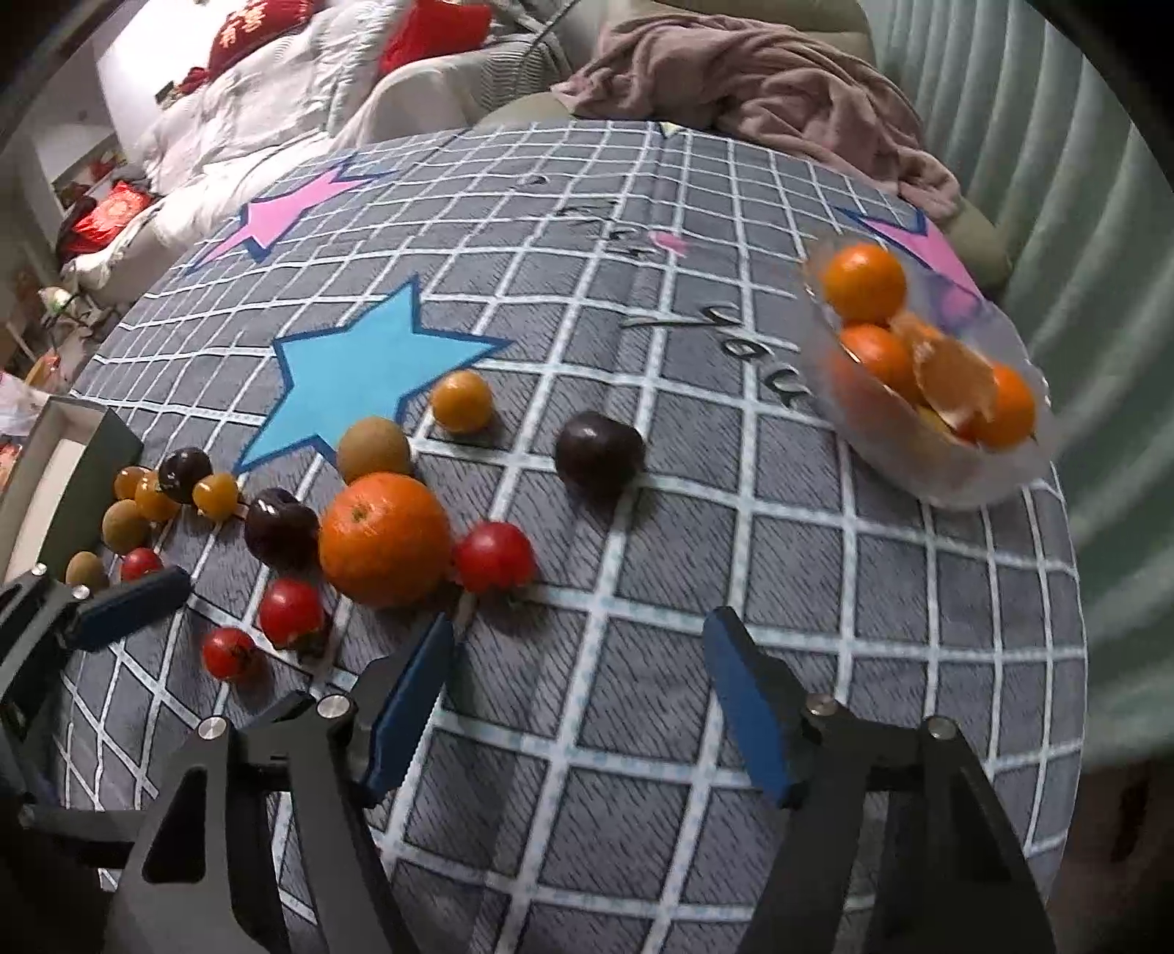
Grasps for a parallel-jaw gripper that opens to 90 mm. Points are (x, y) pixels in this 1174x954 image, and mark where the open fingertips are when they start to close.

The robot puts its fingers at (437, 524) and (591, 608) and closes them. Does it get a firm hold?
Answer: No

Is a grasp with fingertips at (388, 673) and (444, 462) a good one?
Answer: Yes

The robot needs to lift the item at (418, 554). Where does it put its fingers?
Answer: [[422, 651], [443, 476]]

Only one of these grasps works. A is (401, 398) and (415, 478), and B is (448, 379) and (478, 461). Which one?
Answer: B

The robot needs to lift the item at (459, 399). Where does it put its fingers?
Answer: [[423, 388], [516, 444]]

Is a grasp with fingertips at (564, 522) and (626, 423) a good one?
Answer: Yes

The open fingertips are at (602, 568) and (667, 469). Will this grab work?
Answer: No

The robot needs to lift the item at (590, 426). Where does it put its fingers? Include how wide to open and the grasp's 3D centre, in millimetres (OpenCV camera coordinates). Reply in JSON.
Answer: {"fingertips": [[525, 419], [680, 520]], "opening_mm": 62, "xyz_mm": [7, -11, 143]}

